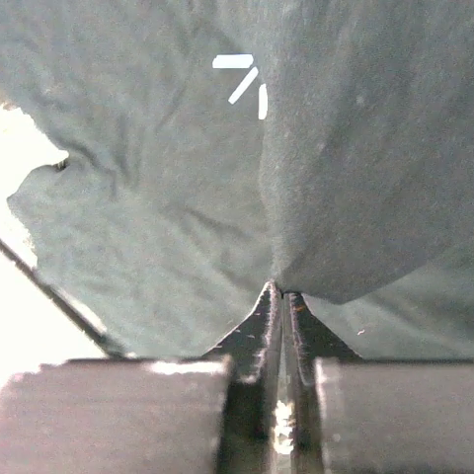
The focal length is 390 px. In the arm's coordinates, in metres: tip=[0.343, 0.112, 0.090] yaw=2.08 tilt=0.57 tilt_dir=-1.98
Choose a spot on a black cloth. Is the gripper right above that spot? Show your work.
Black cloth: pixel (425, 122)
Where the gripper would land: (317, 245)
Gap right in the picture ≈ 0.040 m
Gap up in the picture ≈ 0.055 m
Picture right, in the arm's axes = (cos(yaw), sin(yaw)) = (cos(2.08), sin(2.08)) = (-0.487, 0.873)
Picture up, in the arm's axes = (-sin(yaw), cos(yaw)) = (-0.873, -0.487)
Move = gap right × picture right + gap up × picture up = 0.040 × (-0.487, 0.873) + 0.055 × (-0.873, -0.487) = (-0.067, 0.008) m
New position = tip + move = (0.343, 0.112) + (-0.067, 0.008) = (0.276, 0.120) m
Distance to move = √((-0.067)² + 0.008²) = 0.067 m
Lined up (within 0.02 m)? 0.067 ≥ 0.02, so no
